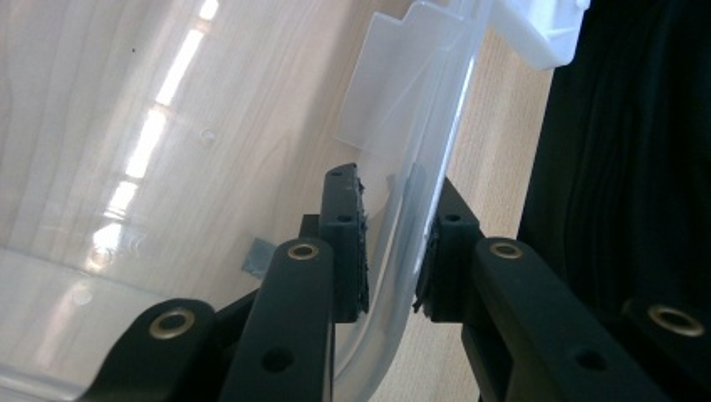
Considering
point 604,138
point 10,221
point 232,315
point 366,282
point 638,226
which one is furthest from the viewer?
point 604,138

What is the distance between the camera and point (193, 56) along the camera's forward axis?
0.170m

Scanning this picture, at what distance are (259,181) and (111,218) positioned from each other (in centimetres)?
6.3

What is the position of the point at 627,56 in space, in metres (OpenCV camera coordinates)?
(0.166, -0.089, 0.220)

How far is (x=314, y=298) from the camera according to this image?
6.4 centimetres

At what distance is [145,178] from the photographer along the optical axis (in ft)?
0.520

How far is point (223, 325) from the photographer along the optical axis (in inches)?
2.64

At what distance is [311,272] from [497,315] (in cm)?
3.5

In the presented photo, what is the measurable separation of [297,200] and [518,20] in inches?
4.36

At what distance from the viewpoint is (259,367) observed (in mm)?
50

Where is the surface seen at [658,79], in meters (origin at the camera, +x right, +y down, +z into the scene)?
(0.171, -0.069, 0.204)

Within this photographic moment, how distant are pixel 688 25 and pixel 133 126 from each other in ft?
0.996

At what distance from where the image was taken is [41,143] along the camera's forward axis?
153 mm

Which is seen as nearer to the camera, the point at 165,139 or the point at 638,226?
the point at 165,139

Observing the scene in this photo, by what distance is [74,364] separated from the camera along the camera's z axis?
144 mm

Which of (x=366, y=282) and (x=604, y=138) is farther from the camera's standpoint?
(x=604, y=138)

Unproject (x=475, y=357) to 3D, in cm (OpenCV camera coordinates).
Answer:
(2.6, 3.3, 7.7)

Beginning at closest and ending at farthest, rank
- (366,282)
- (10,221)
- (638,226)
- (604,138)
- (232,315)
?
(232,315) < (366,282) < (10,221) < (638,226) < (604,138)

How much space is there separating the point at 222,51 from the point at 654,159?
8.94 inches

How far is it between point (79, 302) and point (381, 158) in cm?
14.0

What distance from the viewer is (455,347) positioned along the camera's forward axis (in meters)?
0.171

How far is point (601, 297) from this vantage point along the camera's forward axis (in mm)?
198

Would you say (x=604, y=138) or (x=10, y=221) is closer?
(x=10, y=221)
